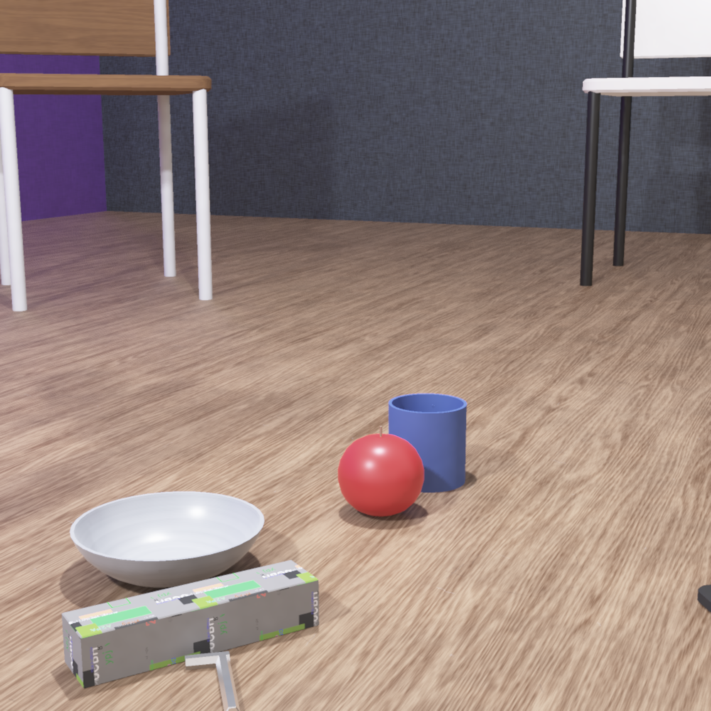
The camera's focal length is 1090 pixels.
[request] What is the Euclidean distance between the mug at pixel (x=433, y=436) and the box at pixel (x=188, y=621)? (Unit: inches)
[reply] 15.9 inches
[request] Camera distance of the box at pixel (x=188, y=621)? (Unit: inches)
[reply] 29.8 inches
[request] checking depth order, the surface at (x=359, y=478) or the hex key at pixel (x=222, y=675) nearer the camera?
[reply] the hex key at pixel (x=222, y=675)
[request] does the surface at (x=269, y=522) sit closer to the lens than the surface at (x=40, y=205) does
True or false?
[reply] true
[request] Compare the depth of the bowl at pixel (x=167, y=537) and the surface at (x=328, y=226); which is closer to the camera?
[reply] the bowl at pixel (x=167, y=537)
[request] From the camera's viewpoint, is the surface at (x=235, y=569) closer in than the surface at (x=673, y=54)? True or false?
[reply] true
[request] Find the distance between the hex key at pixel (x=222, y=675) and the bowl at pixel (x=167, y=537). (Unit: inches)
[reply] 10.1 inches
